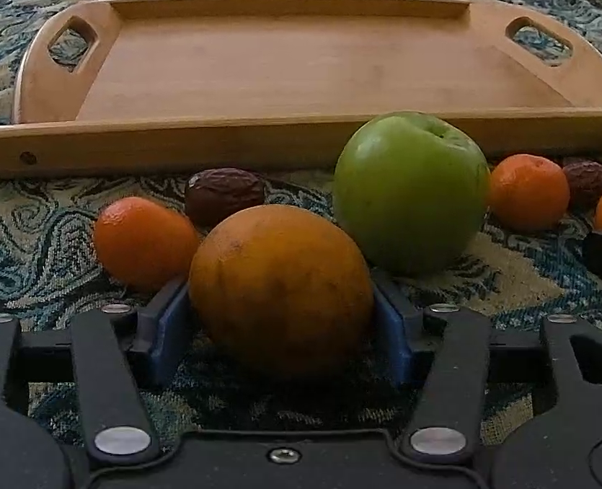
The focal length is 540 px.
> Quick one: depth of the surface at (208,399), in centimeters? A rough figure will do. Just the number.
14
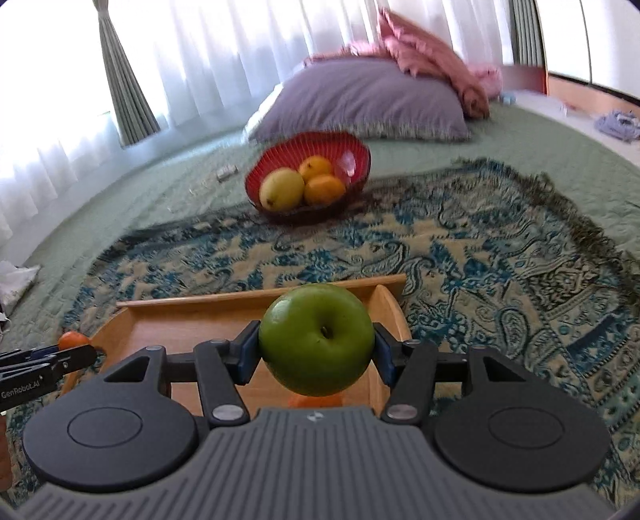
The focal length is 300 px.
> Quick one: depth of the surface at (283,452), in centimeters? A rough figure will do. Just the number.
5
